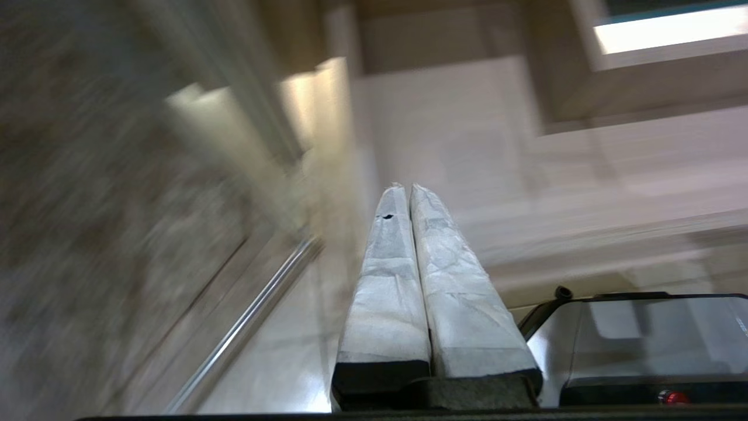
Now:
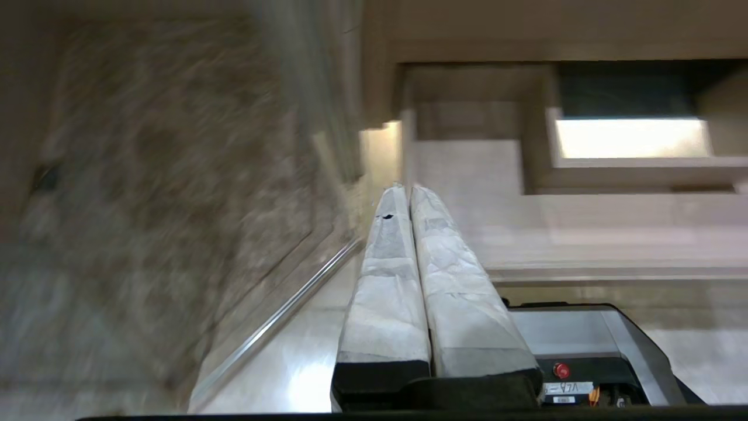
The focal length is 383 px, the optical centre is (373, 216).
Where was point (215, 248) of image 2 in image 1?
[113, 280]
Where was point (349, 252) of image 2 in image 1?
[301, 259]
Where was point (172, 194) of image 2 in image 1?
[45, 213]
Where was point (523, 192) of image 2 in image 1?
[540, 130]
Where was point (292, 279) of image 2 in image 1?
[225, 308]
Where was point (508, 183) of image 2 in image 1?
[515, 121]
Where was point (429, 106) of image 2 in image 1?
[382, 22]
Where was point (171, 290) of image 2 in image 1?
[52, 350]
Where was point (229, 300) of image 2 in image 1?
[138, 352]
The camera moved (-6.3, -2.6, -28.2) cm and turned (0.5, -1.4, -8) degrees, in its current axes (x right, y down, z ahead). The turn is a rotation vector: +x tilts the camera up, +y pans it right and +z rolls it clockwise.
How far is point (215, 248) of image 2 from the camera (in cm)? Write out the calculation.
In image 1: (113, 280)
Lens distortion: small
Corrected for the turn = (113, 280) rotated by (-0.5, 1.4, 8) degrees = (120, 247)
Parallax in x = 120 − 215 = -95 px
Pixels from centre = 120 − 373 = -253 px
Depth = (focal length × move right − pixels from centre × move ahead) / parallax = (383 × (-6.3) − (-253) × (-28.2)) / (-95) = (-2412.9 − 7134.6) / (-95) = -9547.5 / (-95) = 100.5 cm
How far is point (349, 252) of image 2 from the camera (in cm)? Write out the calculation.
In image 1: (301, 259)
Lens distortion: small
Corrected for the turn = (301, 259) rotated by (-0.5, 1.4, 8) degrees = (305, 252)
Parallax in x = 305 − 349 = -44 px
Pixels from centre = 305 − 373 = -68 px
Depth = (focal length × move right − pixels from centre × move ahead) / parallax = (383 × (-6.3) − (-68) × (-28.2)) / (-44) = (-2412.9 − 1917.6) / (-44) = -4330.5 / (-44) = 98.4 cm
